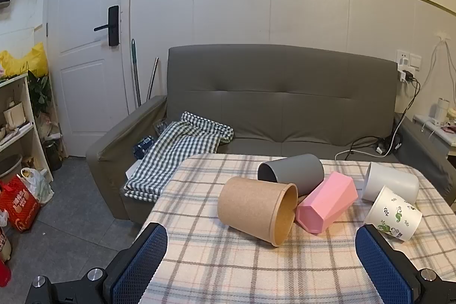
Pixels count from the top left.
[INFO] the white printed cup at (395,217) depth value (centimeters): 29.0
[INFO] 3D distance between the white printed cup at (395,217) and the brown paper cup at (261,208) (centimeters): 19.8
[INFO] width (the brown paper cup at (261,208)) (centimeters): 7.1
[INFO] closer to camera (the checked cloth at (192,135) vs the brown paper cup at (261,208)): brown paper cup
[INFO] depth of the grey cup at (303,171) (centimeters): 37.7
